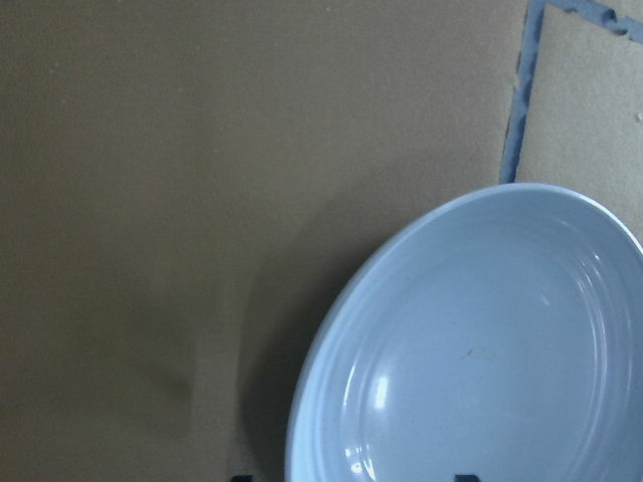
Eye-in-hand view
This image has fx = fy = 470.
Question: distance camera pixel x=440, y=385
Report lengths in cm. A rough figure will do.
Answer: That's 21 centimeters.

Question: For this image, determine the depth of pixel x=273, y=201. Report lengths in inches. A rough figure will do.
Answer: About 7 inches from the camera.

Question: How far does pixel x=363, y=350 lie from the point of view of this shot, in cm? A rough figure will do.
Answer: I'd estimate 19 centimeters.

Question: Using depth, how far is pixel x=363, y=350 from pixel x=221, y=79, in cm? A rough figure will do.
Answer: Around 12 centimeters, point to point.

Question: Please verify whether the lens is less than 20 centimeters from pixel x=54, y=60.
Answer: Yes.

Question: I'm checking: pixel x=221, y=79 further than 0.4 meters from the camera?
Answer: No.

